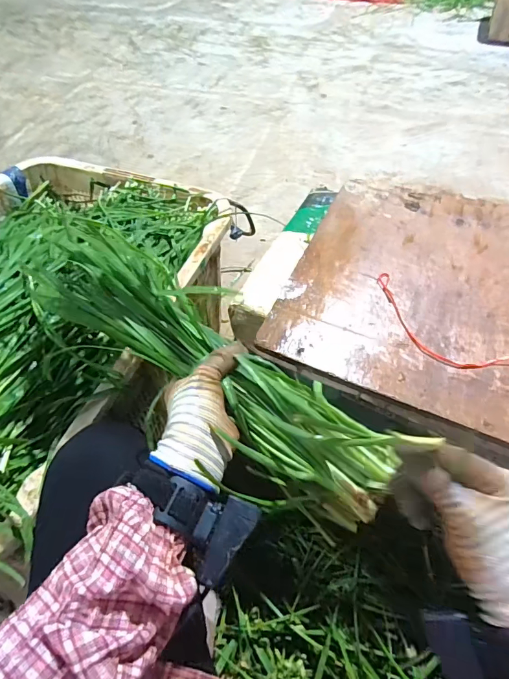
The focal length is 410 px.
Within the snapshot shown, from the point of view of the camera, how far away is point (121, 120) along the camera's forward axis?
172.3 centimetres

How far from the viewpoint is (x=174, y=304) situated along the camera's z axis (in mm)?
431

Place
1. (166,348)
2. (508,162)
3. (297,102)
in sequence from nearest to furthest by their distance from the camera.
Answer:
(166,348)
(508,162)
(297,102)

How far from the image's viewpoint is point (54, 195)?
0.87m

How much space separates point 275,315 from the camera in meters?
0.55

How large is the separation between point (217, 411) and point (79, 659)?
0.19 metres

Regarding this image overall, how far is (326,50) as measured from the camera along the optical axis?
2241 millimetres

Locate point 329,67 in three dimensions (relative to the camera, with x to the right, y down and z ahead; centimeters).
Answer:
(38.4, -139.6, 211.3)

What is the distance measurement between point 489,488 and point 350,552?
385mm

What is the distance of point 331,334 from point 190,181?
1.17 m

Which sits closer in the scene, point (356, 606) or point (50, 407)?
point (50, 407)

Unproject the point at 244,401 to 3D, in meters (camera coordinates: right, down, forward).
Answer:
(-0.010, 0.059, 0.393)

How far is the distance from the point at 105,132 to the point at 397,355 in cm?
162.6

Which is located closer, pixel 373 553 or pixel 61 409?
pixel 61 409

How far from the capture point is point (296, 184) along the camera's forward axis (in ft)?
4.86

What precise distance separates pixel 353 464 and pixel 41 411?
1.248 feet

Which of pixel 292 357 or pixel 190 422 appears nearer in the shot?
pixel 190 422

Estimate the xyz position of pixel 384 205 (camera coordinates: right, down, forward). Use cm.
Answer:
(22.2, -22.9, 70.4)

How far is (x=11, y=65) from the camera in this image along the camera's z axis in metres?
2.08

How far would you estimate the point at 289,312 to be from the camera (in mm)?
557

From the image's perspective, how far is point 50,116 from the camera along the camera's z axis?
1.73 m

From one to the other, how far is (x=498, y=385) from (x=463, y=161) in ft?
4.48

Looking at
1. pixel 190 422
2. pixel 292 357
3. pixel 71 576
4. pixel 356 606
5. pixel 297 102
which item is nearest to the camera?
pixel 71 576
